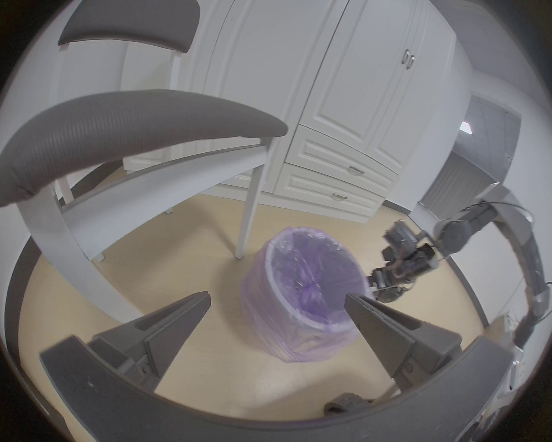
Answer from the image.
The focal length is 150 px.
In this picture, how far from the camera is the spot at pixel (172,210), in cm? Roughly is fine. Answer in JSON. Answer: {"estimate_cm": 56}
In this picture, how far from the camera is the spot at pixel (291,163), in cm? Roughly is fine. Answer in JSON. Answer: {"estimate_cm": 68}
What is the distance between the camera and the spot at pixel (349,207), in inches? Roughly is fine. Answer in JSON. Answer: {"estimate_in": 36}
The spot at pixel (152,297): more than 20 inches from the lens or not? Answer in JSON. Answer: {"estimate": false}
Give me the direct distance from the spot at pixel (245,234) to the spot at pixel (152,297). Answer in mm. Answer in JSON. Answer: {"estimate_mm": 329}
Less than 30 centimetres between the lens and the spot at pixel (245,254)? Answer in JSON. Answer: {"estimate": false}
